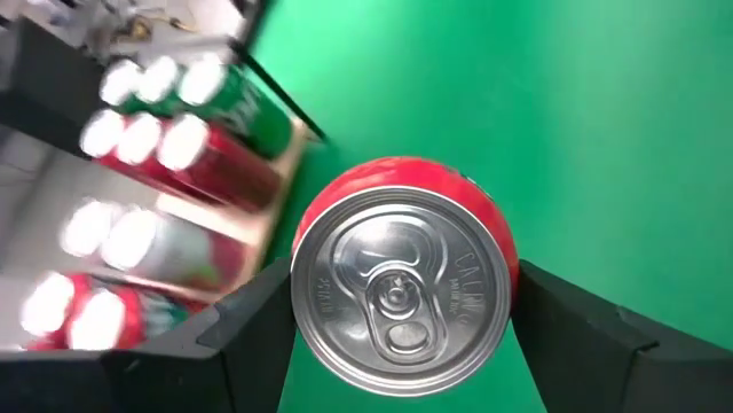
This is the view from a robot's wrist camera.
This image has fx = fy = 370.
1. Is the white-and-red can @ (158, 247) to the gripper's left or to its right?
Left
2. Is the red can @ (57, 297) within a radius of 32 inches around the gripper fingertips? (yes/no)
Yes
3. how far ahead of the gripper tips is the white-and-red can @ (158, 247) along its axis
7.6 inches
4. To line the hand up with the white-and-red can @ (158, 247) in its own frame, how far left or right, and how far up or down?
Left 7.6 inches, then down 3.3 inches
